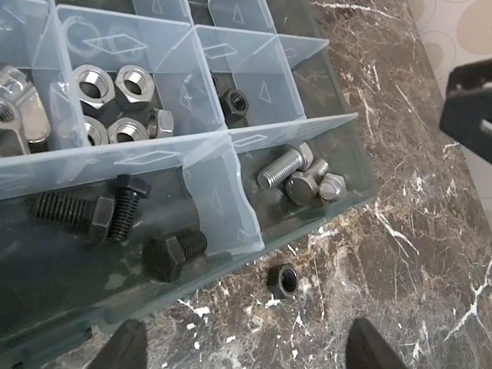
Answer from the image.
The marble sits 0.357 m from the camera.
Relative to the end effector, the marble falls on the right.
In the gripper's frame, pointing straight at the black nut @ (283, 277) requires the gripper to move down.
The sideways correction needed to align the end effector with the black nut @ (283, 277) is 0.030 m to the right.
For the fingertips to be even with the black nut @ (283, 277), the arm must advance 0.117 m.
